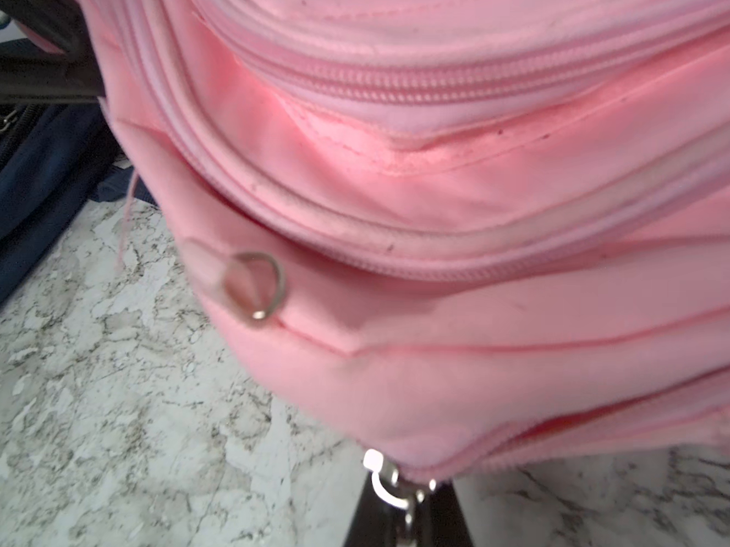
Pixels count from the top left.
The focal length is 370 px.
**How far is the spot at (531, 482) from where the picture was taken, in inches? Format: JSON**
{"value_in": 4.3}

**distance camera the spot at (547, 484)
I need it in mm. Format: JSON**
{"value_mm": 109}

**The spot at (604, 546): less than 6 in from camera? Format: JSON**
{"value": true}

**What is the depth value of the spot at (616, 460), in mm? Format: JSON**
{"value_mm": 104}

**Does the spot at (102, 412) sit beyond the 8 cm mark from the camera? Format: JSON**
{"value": true}

